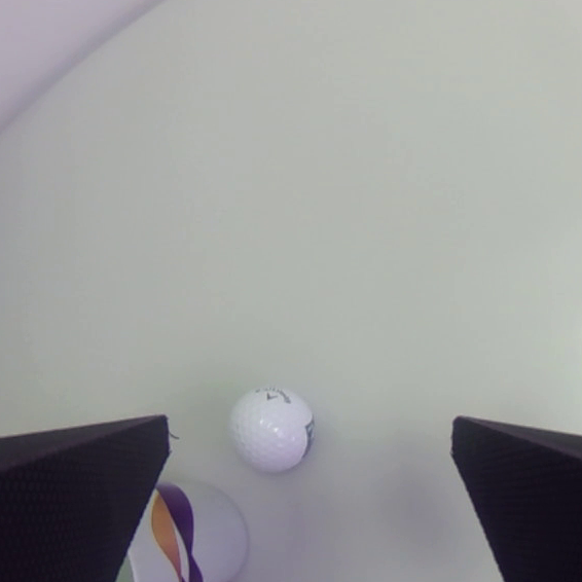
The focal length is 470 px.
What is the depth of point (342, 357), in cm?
24.7
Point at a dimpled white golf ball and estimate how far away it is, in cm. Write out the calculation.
Location: (270, 431)
Edges: (228, 430), (313, 430)
Size in the image = 313 - 228 = 85 px
Real size: about 4.1 cm
Distance from the camera = focal length * real size / size in the image = 470 * 4.1 / 85 = 22.7 cm
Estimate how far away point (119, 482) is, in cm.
8.6
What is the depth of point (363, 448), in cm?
23.0
